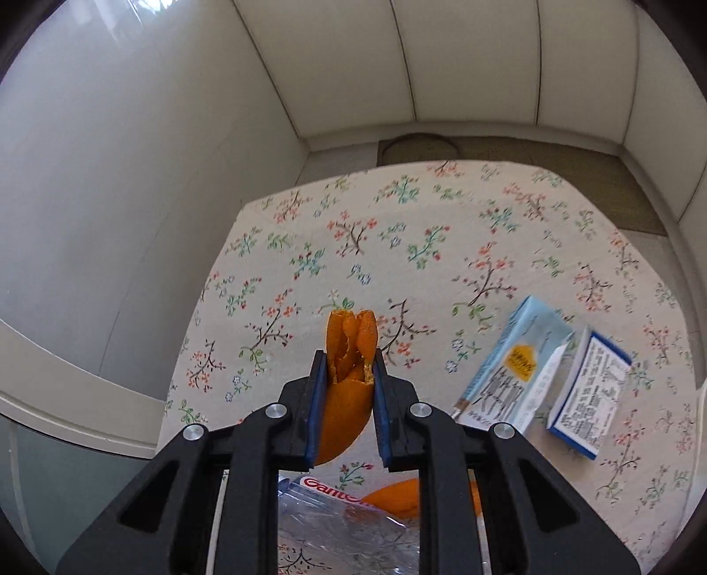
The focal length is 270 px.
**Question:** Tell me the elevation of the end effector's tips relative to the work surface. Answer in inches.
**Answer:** To bring its tips level with the work surface, the hand must descend 3.2 inches.

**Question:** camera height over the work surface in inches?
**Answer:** The lens's height over the work surface is 8.1 inches.

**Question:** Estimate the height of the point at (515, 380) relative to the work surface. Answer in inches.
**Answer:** The point at (515, 380) is 0.9 inches above the work surface.

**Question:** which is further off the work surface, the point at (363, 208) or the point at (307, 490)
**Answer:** The one that's higher is the point at (307, 490).

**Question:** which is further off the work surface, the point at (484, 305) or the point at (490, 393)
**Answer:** The one that's higher is the point at (490, 393).

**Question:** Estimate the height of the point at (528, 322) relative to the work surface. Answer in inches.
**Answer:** Measured up from the work surface, the point at (528, 322) is at 1.2 inches.

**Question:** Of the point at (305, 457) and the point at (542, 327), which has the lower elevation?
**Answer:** The one that's lower is the point at (542, 327).

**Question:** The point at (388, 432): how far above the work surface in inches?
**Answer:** Relative to the work surface, the height of the point at (388, 432) is 5.0 inches.

